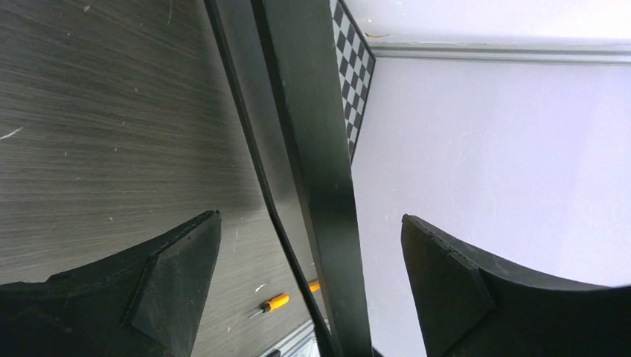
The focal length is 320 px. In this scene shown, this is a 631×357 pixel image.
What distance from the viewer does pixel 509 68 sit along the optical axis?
2.307 feet

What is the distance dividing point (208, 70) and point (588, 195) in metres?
0.734

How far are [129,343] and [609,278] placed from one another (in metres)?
0.824

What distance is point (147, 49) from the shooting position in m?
0.315

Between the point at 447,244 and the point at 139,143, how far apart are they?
31.8 cm

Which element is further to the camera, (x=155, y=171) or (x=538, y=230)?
(x=538, y=230)

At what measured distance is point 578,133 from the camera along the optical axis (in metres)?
0.643

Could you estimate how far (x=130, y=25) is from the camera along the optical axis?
297mm

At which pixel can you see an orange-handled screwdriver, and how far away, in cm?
(269,304), 62.5 cm

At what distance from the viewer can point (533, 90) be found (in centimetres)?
68.2

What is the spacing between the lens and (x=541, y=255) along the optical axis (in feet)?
2.174

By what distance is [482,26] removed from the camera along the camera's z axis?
629mm

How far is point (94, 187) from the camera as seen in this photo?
294 millimetres

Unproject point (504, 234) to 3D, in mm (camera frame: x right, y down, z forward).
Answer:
(411, 117, 694)

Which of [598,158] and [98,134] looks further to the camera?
[598,158]

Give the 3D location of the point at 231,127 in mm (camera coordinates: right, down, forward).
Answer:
(-117, -74, 446)

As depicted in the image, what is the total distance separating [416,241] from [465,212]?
2.224ft

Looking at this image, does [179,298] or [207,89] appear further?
[207,89]
